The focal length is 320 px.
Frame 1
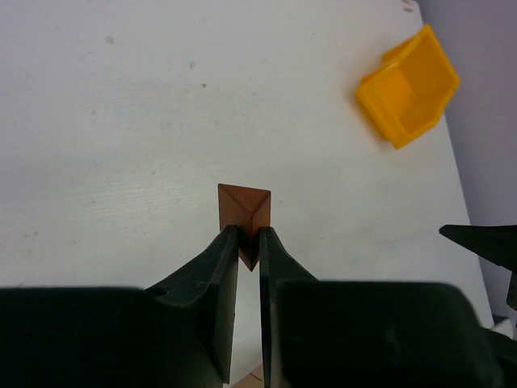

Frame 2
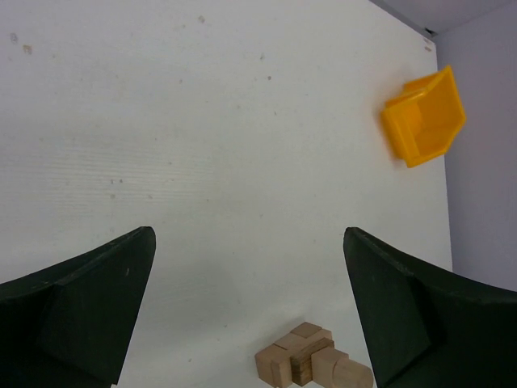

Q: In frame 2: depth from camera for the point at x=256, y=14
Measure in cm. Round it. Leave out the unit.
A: 41
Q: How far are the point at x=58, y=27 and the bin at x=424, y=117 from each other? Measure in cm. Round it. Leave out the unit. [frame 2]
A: 65
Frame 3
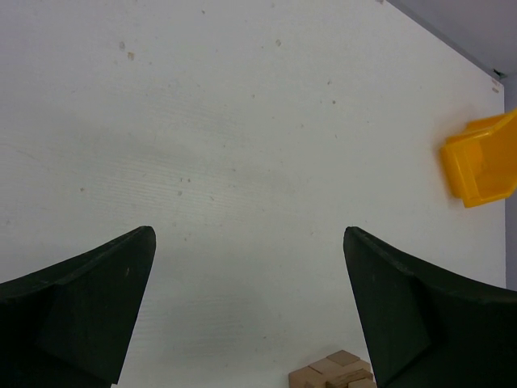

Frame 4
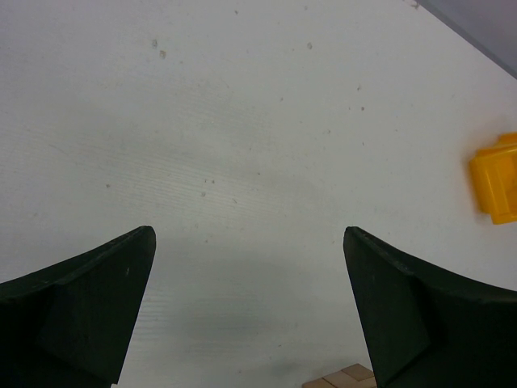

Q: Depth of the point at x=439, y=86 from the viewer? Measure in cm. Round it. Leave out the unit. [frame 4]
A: 51
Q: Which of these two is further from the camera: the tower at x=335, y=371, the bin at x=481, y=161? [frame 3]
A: bin
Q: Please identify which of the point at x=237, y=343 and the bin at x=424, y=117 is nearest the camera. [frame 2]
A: point at x=237, y=343
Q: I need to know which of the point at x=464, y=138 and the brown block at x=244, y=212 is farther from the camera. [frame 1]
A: point at x=464, y=138
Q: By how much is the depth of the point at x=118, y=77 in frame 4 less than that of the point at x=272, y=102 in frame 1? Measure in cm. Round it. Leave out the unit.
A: 16
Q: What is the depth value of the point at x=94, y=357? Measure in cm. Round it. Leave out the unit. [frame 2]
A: 10
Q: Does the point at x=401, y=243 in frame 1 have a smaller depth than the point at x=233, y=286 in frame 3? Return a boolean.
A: false
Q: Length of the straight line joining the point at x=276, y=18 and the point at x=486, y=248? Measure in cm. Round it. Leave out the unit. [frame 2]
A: 69
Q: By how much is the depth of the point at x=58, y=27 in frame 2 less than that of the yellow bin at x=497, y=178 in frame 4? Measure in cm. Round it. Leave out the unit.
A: 24
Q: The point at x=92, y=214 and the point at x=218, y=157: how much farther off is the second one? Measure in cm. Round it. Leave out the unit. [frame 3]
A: 7
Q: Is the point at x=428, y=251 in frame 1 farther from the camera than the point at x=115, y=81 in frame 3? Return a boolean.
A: true
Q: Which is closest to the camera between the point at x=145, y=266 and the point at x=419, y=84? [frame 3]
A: point at x=145, y=266
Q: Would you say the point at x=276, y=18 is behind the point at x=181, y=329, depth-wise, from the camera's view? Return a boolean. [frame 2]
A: true
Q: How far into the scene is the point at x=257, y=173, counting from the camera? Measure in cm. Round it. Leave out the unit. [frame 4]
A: 34
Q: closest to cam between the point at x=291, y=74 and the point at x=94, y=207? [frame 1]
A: point at x=94, y=207
